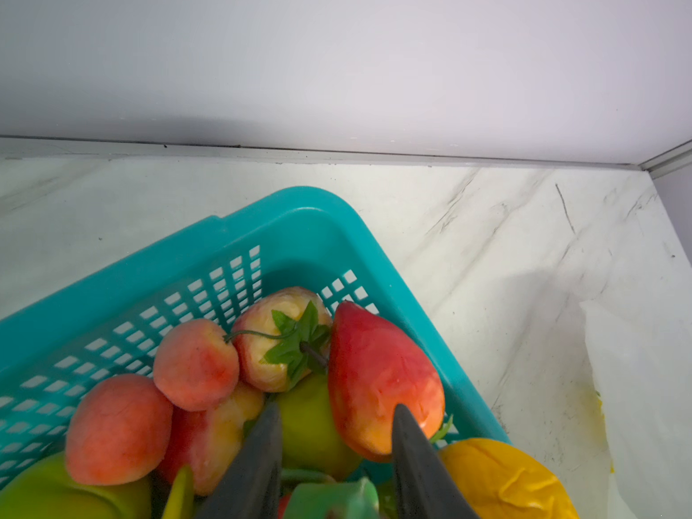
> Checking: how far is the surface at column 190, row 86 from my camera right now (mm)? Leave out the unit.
209
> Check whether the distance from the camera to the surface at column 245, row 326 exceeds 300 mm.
nope
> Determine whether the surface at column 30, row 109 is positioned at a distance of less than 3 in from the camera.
nope
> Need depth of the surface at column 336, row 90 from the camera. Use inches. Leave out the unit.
9.6
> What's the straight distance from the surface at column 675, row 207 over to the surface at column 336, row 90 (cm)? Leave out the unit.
69.3
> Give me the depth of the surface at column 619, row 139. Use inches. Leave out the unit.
17.8
